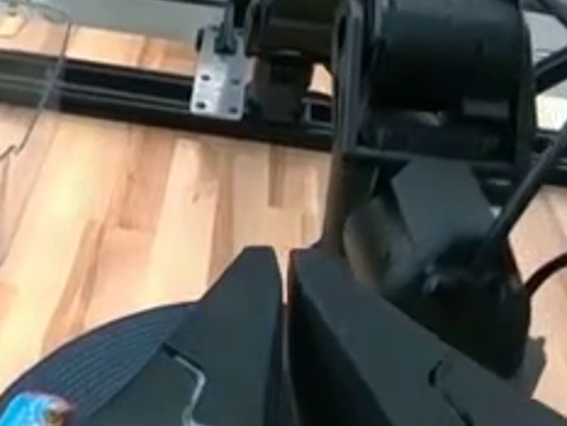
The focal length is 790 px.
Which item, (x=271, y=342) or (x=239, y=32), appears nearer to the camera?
(x=271, y=342)

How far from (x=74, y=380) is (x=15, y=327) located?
62mm

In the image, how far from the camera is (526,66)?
324 millimetres

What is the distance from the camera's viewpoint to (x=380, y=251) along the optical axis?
295 mm

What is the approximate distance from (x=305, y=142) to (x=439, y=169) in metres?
0.447

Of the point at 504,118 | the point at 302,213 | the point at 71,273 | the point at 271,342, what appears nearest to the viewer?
the point at 271,342

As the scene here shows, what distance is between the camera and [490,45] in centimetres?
31.6

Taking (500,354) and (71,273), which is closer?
(500,354)

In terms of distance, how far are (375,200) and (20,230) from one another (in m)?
0.373

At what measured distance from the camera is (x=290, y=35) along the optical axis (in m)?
0.672

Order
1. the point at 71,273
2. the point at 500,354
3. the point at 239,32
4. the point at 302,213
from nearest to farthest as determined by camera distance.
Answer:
the point at 500,354
the point at 71,273
the point at 302,213
the point at 239,32

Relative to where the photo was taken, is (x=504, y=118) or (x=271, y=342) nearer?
(x=271, y=342)

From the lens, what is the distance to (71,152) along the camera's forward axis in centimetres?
68.3

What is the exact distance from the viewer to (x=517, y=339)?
298 millimetres

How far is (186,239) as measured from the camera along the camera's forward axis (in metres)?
0.625

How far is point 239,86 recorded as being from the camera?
0.782 m

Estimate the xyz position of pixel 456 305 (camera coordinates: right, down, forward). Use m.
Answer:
(0.058, 0.031, 0.280)

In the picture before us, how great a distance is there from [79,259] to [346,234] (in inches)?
12.33

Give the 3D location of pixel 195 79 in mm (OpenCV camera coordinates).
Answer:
(-89, -135, 778)

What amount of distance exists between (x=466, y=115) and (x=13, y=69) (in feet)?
1.823

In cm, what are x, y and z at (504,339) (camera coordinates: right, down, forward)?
(7.8, 4.4, 29.4)

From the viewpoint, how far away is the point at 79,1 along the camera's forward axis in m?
2.843

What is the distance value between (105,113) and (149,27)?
2.117 meters
